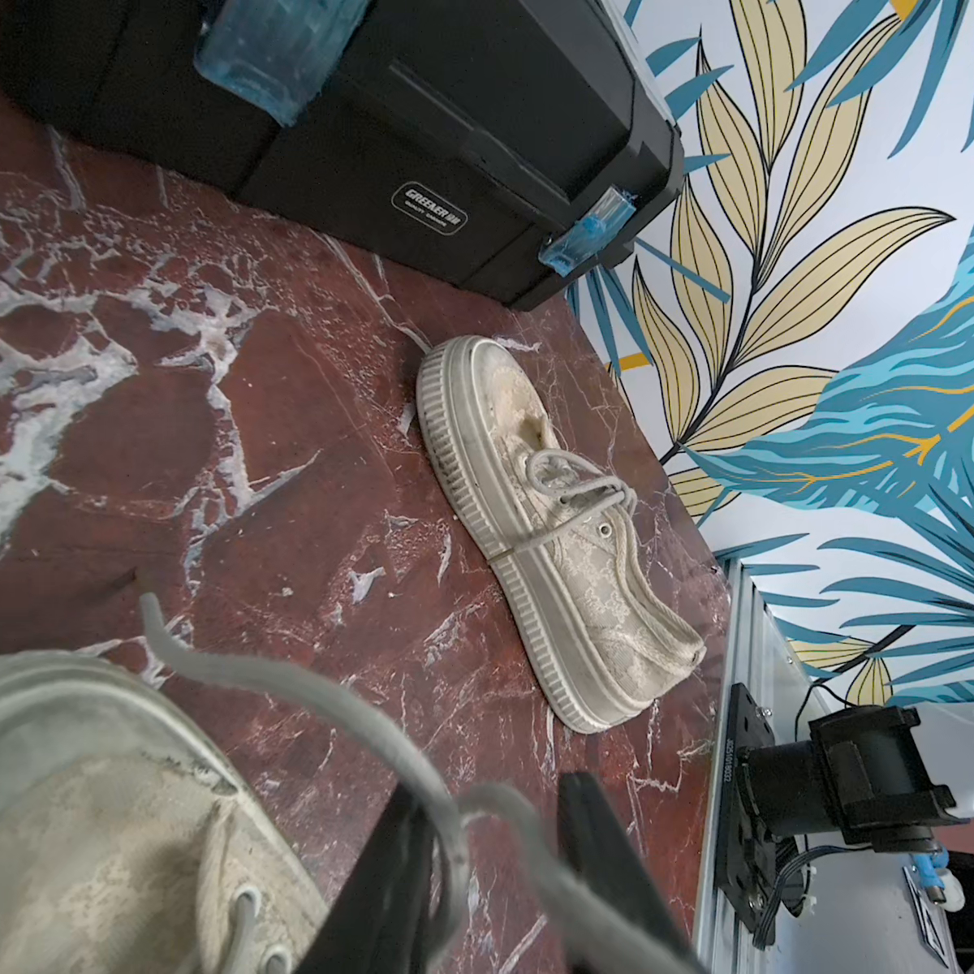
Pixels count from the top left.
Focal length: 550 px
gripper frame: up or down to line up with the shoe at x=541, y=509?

In the tool frame, pointing straight at the shoe at x=541, y=509 requires the gripper to move down.

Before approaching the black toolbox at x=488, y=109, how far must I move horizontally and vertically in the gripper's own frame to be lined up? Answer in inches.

In the tool frame, pointing the fingers straight at the black toolbox at x=488, y=109 calls for a shift of 0.1 inches left and 4.9 inches up.

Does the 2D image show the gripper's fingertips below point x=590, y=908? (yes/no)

No.

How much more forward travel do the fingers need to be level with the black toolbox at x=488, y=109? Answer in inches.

The along-axis distance from the fingertips to the black toolbox at x=488, y=109 works out to 11.4 inches.

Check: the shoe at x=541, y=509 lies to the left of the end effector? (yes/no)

no

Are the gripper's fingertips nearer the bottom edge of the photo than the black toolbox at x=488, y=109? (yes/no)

Yes.

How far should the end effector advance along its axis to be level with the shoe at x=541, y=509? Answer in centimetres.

Measured along the approach axis, the fingertips are short of the shoe at x=541, y=509 by 22.1 centimetres.

